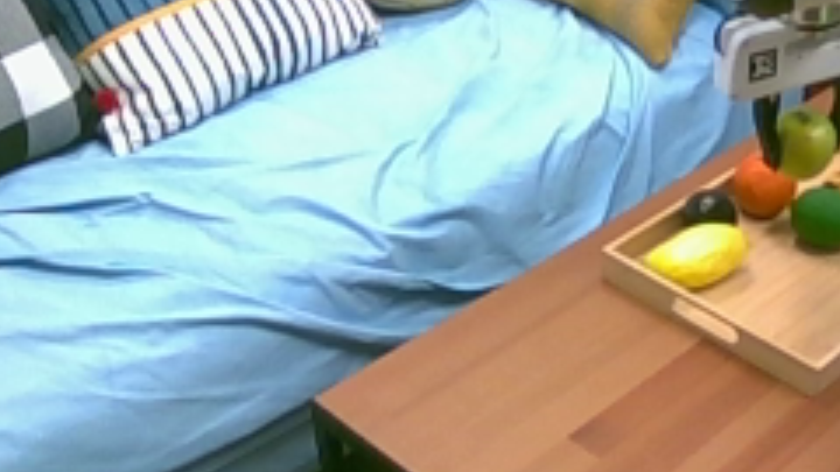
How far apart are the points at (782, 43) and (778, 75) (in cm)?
3.2
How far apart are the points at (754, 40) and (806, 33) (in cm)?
5.4
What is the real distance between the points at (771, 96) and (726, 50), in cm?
7.5
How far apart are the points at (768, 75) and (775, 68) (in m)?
0.009
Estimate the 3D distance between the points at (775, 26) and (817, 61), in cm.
6.8
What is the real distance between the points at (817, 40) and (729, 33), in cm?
9.4
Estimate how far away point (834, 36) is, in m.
1.364
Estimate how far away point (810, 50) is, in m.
1.358
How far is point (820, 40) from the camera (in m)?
1.359
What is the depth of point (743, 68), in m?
1.336
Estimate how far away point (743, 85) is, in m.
1.346
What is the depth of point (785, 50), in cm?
134.9
